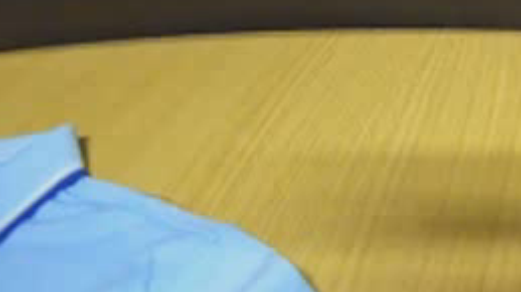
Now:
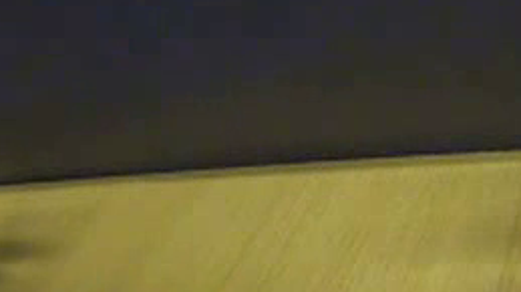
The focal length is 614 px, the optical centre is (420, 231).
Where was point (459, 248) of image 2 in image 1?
[228, 55]
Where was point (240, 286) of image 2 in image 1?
[74, 87]
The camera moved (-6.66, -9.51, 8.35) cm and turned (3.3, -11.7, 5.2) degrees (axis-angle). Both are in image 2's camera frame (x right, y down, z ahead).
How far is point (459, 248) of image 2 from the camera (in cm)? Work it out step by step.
Same point in image 1: (228, 55)
Lens distortion: too large to triangulate
Estimated depth ~ 26.1 cm
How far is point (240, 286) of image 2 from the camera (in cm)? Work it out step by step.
Same point in image 1: (74, 87)
Lens distortion: too large to triangulate
Estimated depth ~ 28.2 cm
